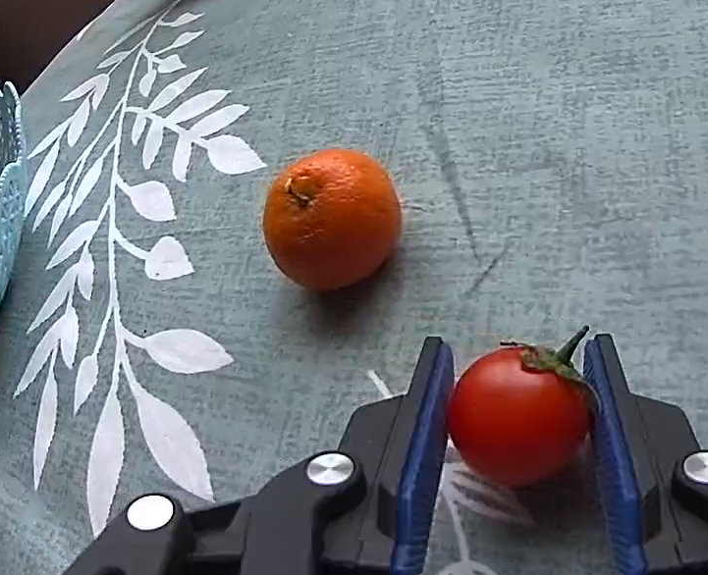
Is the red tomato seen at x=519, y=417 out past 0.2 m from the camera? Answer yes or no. no
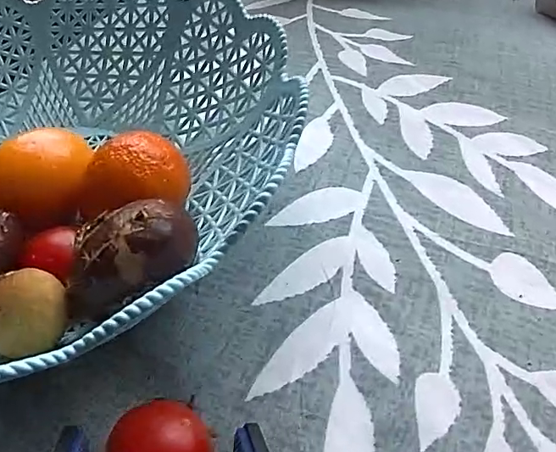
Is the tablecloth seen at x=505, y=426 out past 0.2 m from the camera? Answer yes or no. no
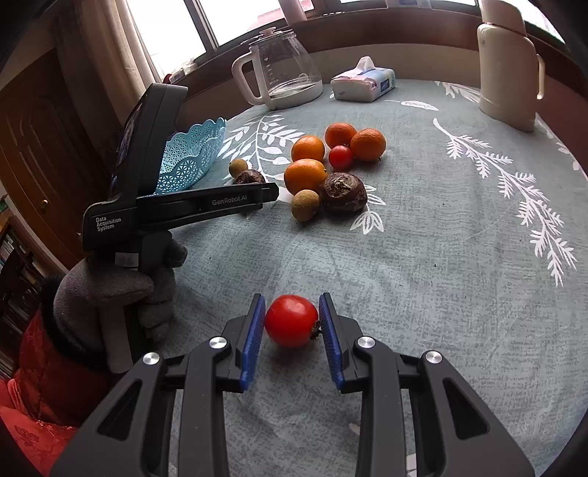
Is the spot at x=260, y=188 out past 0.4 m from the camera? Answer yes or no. no
